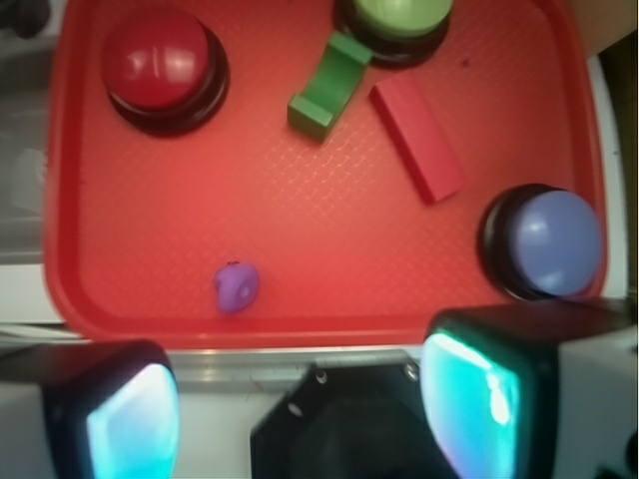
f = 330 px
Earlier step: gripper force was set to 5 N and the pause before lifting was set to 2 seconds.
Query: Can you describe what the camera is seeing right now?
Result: A red tray with raised edges holds several small items, including domed buttons on black bases, a couple of painted blocks and a small purple object. The gripper's two fingers, glowing blue-green, reach in from the bottom of the view.
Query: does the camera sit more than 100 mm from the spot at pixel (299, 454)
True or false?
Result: true
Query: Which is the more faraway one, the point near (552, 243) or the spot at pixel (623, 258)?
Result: the spot at pixel (623, 258)
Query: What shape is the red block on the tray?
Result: It is a long, straight rectangular bar.
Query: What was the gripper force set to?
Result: 5 N
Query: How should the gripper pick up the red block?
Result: Close the fingers gently across its narrow sides, near the middle of its length.
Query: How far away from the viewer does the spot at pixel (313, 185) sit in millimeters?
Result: 238 mm
